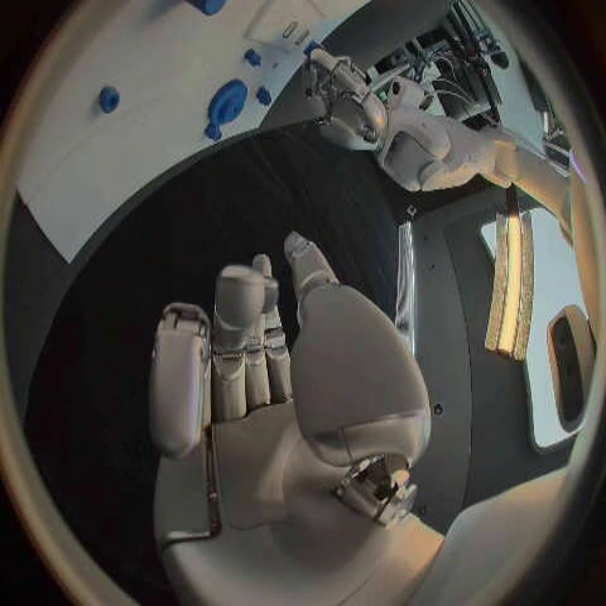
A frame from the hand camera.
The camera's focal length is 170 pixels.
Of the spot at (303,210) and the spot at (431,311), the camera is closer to the spot at (303,210).
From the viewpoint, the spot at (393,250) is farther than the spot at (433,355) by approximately 0.75m.
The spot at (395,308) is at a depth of 1.82m.
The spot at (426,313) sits 1.53m from the camera.
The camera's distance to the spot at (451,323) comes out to 1.27m.
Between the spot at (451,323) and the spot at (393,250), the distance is 1.08m.
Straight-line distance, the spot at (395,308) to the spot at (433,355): 0.65m.
